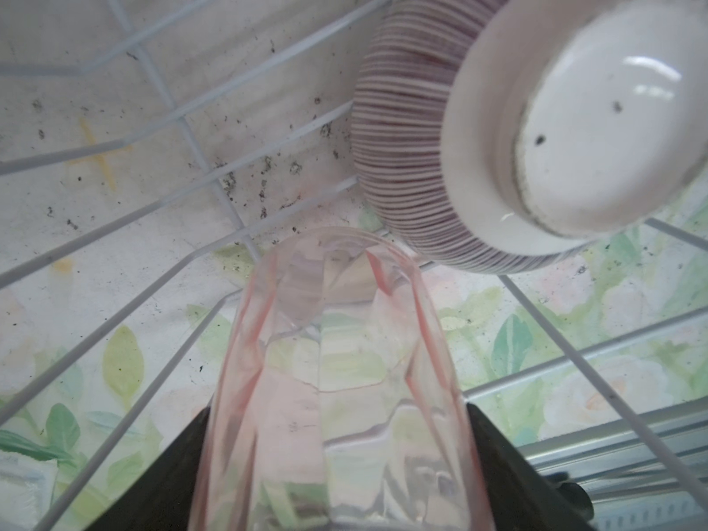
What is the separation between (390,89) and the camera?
90 millimetres

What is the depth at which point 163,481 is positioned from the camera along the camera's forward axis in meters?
0.07

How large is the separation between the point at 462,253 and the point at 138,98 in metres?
0.15

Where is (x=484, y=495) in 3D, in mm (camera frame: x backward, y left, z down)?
(-69, -28, 47)

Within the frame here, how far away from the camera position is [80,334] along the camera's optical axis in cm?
17.2

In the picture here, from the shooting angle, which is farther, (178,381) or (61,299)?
(178,381)

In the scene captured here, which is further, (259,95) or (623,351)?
(623,351)

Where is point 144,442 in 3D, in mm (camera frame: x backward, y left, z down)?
(-210, 150, 118)

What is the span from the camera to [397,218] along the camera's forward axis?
0.356 feet

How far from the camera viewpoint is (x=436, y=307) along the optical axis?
0.609ft

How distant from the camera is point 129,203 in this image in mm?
146

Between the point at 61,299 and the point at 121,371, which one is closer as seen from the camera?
the point at 61,299

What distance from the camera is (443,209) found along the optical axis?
92mm

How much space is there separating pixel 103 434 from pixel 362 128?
0.26 meters

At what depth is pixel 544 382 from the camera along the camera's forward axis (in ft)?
0.71

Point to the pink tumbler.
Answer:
[335,344]

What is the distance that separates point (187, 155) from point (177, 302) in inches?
3.12

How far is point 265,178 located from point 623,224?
13.6 cm
